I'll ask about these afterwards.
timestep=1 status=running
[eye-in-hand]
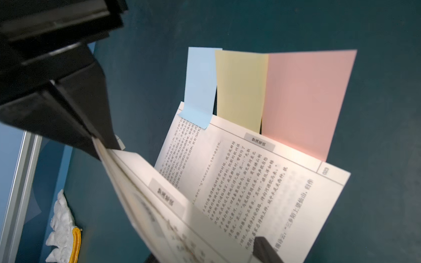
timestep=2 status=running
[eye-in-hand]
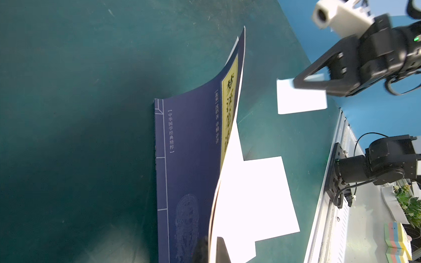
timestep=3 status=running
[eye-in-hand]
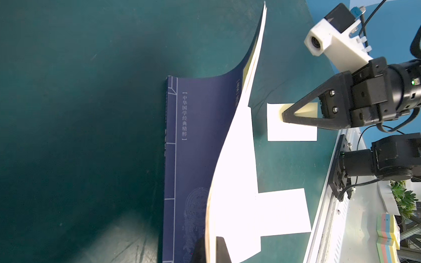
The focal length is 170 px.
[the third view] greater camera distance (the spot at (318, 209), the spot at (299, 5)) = The spot at (299, 5).
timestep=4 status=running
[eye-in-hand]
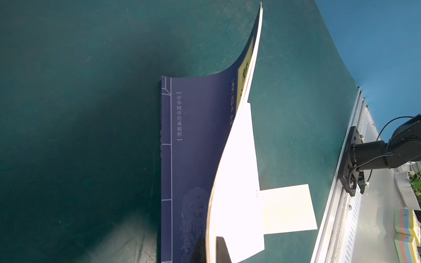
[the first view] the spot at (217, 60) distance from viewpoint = 19.4 centimeters.
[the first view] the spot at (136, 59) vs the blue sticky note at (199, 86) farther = The spot at (136, 59).
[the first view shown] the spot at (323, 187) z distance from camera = 11.7 centimeters.
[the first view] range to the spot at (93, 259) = 28.9 centimeters.
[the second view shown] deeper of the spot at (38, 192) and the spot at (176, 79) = The spot at (176, 79).
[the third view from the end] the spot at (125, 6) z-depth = 20.5 centimeters.
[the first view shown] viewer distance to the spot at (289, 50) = 14.9 centimeters.
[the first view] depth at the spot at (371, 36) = 11.7 centimeters.
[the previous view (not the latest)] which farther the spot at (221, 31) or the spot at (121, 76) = The spot at (221, 31).
